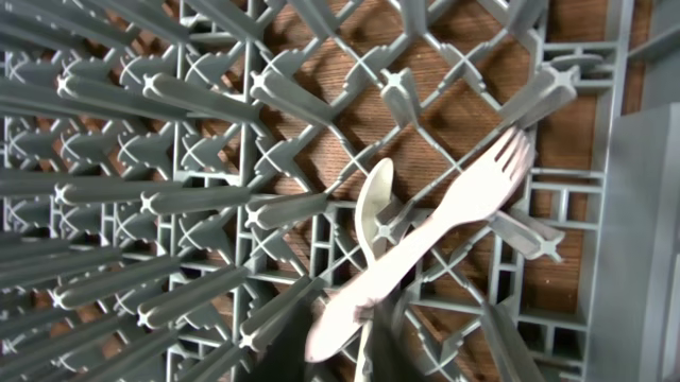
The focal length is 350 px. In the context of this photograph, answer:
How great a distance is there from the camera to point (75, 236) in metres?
0.268

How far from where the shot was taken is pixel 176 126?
9.21 inches

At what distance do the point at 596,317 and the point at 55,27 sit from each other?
392 millimetres

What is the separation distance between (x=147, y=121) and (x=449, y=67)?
0.702 ft

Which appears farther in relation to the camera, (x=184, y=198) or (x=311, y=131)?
(x=311, y=131)

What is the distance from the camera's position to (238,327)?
0.749ft

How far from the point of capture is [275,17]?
0.738 feet

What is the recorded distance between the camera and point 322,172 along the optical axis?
0.724ft

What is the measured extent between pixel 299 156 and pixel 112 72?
16.3cm

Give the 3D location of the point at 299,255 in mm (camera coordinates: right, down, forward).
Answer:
(-28, 42, 230)

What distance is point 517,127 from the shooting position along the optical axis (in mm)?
168

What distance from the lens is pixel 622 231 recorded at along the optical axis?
0.153 metres

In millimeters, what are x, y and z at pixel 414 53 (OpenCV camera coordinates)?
(43, -81, 200)

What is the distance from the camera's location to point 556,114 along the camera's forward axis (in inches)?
7.17

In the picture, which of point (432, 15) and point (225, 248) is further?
point (225, 248)

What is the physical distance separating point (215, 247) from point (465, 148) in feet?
0.548

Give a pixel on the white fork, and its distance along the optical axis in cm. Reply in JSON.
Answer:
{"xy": [472, 200], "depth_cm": 15.8}

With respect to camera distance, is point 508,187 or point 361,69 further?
point 361,69
